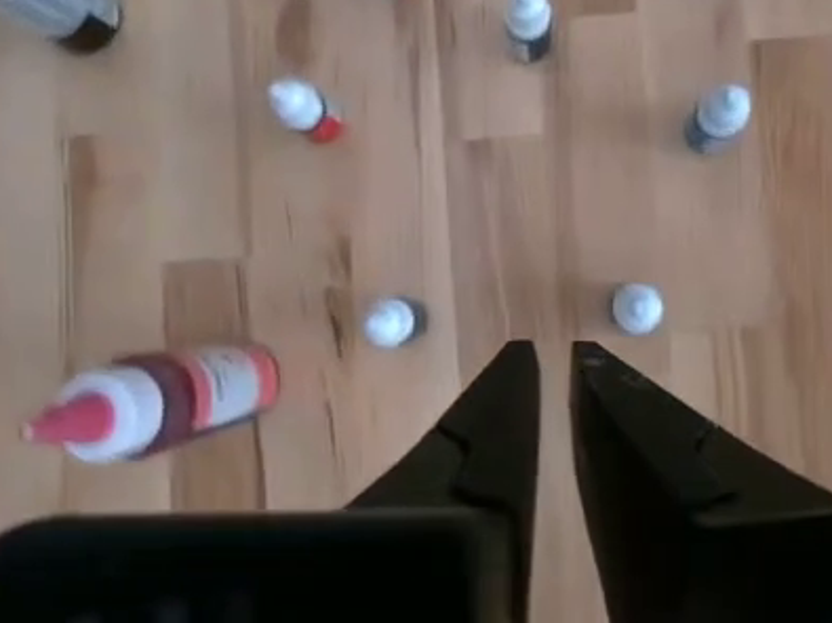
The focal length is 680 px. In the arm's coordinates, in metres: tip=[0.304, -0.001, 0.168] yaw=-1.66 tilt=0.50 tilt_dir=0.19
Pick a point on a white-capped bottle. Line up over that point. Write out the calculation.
White-capped bottle: at (719, 121)
Where the gripper would land: (580, 344)
Offset right in the image ≈ 0.052 m
Offset up in the image ≈ 0.082 m
Image right, in the arm's axes = (cos(yaw), sin(yaw)) = (cos(-1.66), sin(-1.66)) = (-0.089, -0.996)
Image up, in the arm's axes = (-sin(yaw), cos(yaw)) = (0.996, -0.089)
Move = offset right · image right + offset up · image up = 0.052 · (-0.089, -0.996) + 0.082 · (0.996, -0.089) = (0.077, -0.059) m
Target = tip + move = (0.304, -0.001) + (0.077, -0.059) = (0.381, -0.060) m
Distance to move = √(0.077² + (-0.059)²) = 0.097 m
Lined up to begin with (within 0.02 m)? 0.097 ≥ 0.02, so no
